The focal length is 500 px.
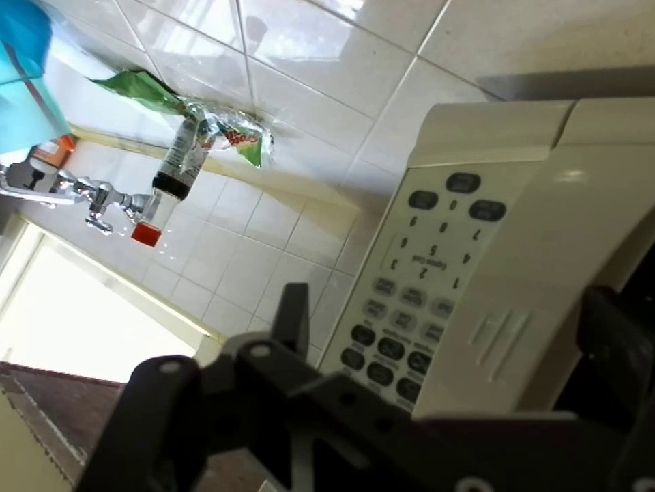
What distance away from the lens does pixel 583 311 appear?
15.3cm

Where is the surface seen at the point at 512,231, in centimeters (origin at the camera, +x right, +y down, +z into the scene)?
(6.8, -0.5, 18.3)

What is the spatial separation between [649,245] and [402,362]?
104mm

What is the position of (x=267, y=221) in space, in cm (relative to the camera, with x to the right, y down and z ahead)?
(-9.8, -4.0, 83.4)

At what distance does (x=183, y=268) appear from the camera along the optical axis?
3.043 feet

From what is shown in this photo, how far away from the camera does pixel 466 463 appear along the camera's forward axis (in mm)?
73

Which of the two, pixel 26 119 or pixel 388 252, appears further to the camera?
pixel 26 119

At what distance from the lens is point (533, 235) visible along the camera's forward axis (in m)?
0.176

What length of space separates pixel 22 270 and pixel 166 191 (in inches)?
41.12

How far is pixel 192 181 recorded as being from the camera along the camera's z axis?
0.652 meters

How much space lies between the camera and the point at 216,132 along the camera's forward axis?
0.546 metres

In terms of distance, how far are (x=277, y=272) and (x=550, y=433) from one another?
2.296 ft

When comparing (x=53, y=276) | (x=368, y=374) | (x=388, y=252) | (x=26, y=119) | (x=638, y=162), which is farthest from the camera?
(x=53, y=276)

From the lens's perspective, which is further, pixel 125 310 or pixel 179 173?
pixel 125 310

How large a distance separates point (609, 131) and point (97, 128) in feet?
3.991

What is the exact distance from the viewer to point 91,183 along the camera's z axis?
1071 mm

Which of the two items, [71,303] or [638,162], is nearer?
[638,162]

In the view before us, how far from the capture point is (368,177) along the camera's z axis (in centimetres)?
53.7

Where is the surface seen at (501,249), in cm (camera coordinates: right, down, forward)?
(6.4, 0.1, 18.0)

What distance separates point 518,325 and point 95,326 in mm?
1132

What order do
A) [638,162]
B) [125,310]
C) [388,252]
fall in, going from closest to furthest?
1. [638,162]
2. [388,252]
3. [125,310]

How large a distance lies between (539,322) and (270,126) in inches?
16.06

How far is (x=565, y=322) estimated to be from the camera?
6.10 inches
